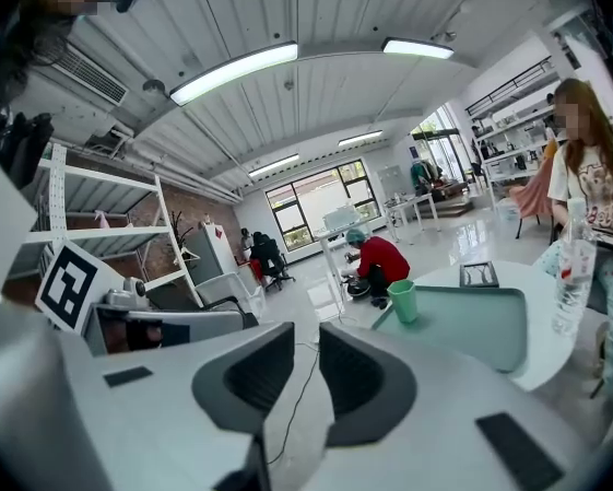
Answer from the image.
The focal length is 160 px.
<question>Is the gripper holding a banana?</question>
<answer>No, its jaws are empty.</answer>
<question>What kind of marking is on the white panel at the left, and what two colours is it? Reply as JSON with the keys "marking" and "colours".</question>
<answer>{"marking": "square fiducial-style marker", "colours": ["black", "white"]}</answer>
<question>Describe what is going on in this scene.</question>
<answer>A gripper reaches into a bright, white-ceilinged workspace with shelves, tables and large windows. Someone in a red top is crouching on the floor in the middle of the room, and a person with long hair is at the right. A white table nearby holds a tray, a green cup and a clear bottle.</answer>
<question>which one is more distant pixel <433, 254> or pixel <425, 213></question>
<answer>pixel <425, 213></answer>
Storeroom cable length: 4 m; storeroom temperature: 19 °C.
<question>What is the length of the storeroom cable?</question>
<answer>The storeroom cable is 4 m long.</answer>
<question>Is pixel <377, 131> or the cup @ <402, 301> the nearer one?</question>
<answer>cup @ <402, 301></answer>
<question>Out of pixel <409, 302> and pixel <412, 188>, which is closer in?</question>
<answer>pixel <409, 302></answer>
